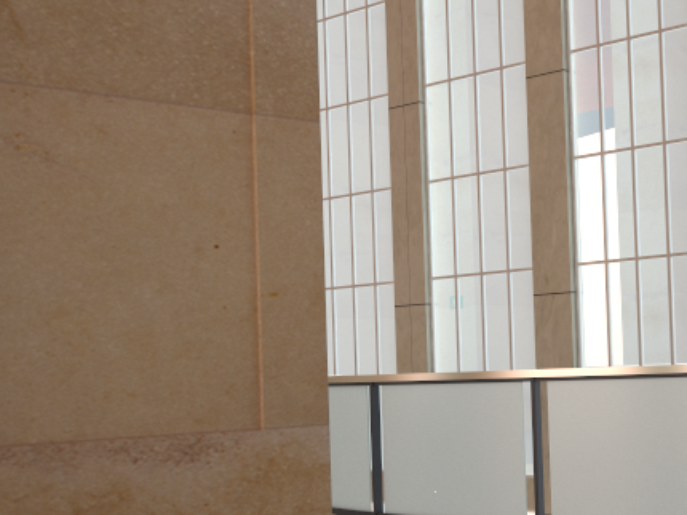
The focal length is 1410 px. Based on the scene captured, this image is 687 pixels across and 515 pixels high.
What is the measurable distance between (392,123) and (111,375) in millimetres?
16943

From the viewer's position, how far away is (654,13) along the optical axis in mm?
20979

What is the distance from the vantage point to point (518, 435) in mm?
14414

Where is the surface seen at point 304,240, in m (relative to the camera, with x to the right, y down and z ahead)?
(-0.26, -0.11, 9.66)

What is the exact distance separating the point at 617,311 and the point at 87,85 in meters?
13.9

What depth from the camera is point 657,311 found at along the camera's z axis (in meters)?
20.7

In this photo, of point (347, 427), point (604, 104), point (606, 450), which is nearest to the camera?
point (606, 450)

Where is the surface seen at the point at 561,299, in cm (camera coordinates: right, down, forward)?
(342, 66, 2201)

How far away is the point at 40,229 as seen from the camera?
8.47 m

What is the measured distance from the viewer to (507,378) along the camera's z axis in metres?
14.5

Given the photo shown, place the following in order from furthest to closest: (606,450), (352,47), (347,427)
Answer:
1. (352,47)
2. (347,427)
3. (606,450)

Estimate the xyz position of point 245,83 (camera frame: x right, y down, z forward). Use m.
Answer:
(-0.63, -1.13, 9.50)

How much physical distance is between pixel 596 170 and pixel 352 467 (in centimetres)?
752

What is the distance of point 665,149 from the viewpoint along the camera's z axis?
2068cm

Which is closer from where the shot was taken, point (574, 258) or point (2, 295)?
point (2, 295)

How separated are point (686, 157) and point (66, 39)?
13.5 m

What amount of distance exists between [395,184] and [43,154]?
16772 mm

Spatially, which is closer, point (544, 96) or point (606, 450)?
point (606, 450)

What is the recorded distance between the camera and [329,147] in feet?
87.7

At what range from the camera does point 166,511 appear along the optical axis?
881 cm

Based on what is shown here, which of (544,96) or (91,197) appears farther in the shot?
(544,96)

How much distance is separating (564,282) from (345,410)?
21.3 ft

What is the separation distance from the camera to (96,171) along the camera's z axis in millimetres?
8732
